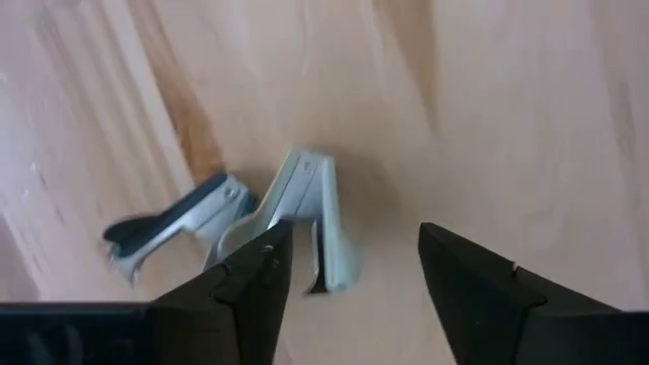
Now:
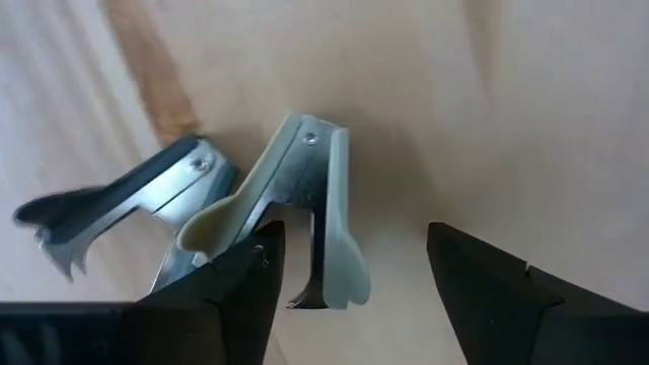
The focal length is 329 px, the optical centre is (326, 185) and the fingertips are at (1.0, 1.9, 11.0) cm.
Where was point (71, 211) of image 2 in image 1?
[137, 232]
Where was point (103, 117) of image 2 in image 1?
[152, 162]
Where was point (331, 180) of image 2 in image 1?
[325, 196]
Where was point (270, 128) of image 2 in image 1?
[277, 162]
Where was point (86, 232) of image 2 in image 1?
[145, 248]
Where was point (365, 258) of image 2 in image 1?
[358, 253]
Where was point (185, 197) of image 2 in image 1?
[217, 218]
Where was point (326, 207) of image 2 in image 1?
[323, 217]
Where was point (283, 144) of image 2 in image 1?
[287, 172]
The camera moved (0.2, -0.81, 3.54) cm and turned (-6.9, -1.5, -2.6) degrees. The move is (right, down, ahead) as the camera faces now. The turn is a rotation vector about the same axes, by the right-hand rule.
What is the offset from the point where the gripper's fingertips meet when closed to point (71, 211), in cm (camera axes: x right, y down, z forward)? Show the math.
In image 1: (137, 232)
Lens distortion: small
Corrected for the turn = (137, 232) rotated by (6.9, 1.5, 2.6) degrees = (149, 183)
Shift in x = 149 − 71 = 78 px
Pixels from centre = 149 − 326 = -177 px
Depth = (focal length × move right − pixels from centre × move ahead) ÷ shift = (329 × 0.2 − (-177) × 3.54) ÷ 78 = (65.8 − (-626.58)) ÷ 78 = 692.38 ÷ 78 = 8.9 cm
Right of the camera = (x − centre x) × depth ÷ focal length = (71 − 326) × 8.9 ÷ 329 = -6.9 cm
Down from the camera = (y − centre y) × depth ÷ focal length = (211 − 185) × 8.9 ÷ 329 = 0.7 cm
From the fingertips = (right, down, depth) − fingertips = (-6.9, 0.7, 8.9) − (1.0, 1.9, 11.0) = (-7.9, -1.2, -2.1) cm
Between the fingers? no
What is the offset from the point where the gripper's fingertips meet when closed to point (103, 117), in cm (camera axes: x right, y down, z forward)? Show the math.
In image 1: (152, 162)
Lens distortion: small
Corrected for the turn = (152, 162) rotated by (6.9, 1.5, 2.6) degrees = (162, 114)
Shift in x = 162 − 103 = 59 px
Pixels from centre = 162 − 326 = -164 px
Depth = (focal length × move right − pixels from centre × move ahead) ÷ shift = (329 × 0.2 − (-164) × 3.54) ÷ 59 = (65.8 − (-580.56)) ÷ 59 = 646.36 ÷ 59 = 11.0 cm
Right of the camera = (x − centre x) × depth ÷ focal length = (103 − 326) × 11.0 ÷ 329 = -7.5 cm
Down from the camera = (y − centre y) × depth ÷ focal length = (117 − 185) × 11.0 ÷ 329 = -2.3 cm
From the fingertips = (right, down, depth) − fingertips = (-7.5, -2.3, 11.0) − (1.0, 1.9, 11.0) = (-8.5, -4.2, 0.0) cm
Between the fingers? no
